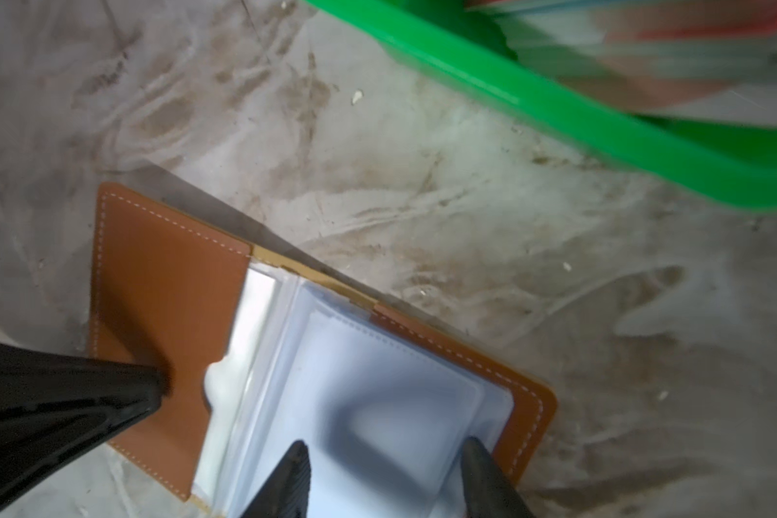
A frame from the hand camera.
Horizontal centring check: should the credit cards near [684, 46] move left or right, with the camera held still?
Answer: left
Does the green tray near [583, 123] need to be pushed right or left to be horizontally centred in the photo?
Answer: left
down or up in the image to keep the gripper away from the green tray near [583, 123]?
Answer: down
